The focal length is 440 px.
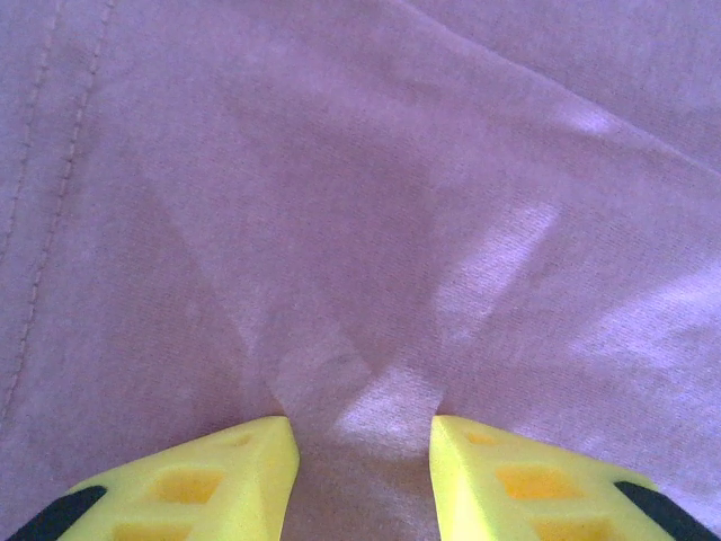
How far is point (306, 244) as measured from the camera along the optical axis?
8.8 centimetres

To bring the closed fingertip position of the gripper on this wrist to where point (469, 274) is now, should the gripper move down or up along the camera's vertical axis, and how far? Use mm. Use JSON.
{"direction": "up", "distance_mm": 35}

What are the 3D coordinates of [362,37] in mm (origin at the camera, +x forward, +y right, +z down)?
(84, 2, -45)

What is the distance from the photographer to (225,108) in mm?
83

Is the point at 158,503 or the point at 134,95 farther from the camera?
the point at 134,95

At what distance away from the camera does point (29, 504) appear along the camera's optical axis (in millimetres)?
88

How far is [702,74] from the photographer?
3.67 inches

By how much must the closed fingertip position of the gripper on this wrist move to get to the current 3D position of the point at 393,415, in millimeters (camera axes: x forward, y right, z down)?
(2, 8, -5)

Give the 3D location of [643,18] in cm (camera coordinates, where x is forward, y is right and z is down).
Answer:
(9.0, 6.0, -5.2)

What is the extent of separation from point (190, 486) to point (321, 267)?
44mm

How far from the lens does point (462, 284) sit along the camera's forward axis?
0.304 feet

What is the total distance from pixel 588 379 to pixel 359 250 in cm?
5.8

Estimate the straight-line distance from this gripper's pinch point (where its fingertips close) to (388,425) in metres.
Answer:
0.007

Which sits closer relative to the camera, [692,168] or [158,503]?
[158,503]

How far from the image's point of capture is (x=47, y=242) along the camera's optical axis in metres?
0.083

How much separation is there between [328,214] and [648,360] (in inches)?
2.96

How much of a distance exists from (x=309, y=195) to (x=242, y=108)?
2.0 cm

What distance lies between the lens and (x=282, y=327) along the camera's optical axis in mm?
89

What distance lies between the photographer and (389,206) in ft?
0.291

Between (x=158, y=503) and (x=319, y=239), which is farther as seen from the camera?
(x=319, y=239)

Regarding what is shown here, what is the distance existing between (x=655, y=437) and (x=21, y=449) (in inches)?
5.20

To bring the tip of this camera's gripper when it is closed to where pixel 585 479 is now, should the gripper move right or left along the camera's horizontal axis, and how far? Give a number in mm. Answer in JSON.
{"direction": "right", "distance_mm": 33}

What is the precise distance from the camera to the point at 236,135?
84 mm

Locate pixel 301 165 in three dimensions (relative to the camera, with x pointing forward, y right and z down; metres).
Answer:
(0.086, -0.010, -0.021)

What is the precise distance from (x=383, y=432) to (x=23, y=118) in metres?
0.092
